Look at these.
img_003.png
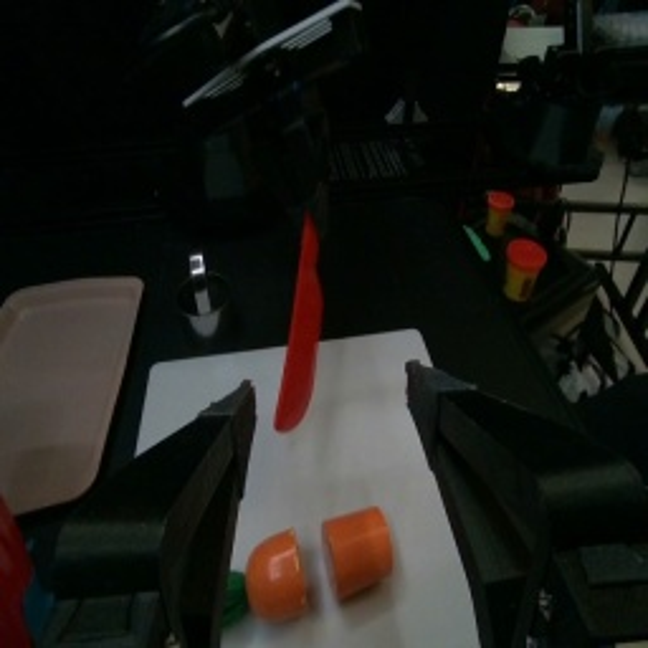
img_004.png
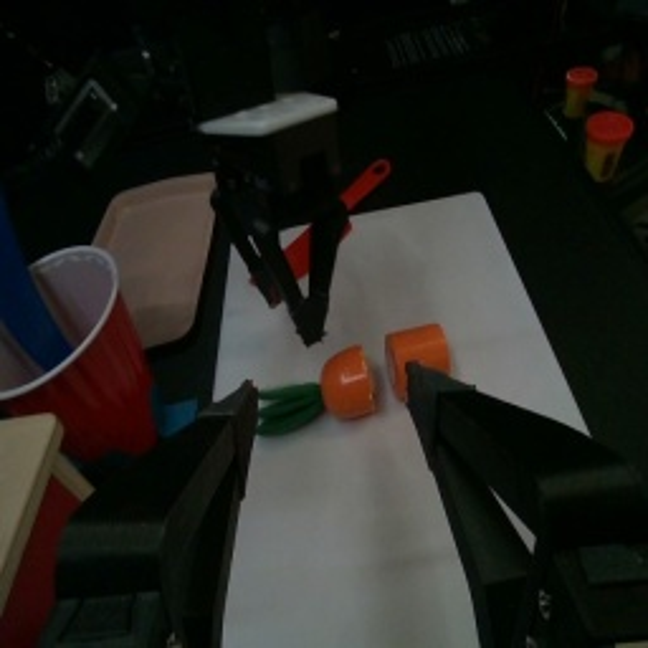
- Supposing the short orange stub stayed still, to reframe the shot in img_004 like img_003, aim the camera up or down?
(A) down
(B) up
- (B) up
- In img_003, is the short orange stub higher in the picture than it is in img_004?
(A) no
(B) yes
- (A) no
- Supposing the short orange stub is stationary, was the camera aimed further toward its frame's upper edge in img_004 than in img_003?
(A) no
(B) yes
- (A) no
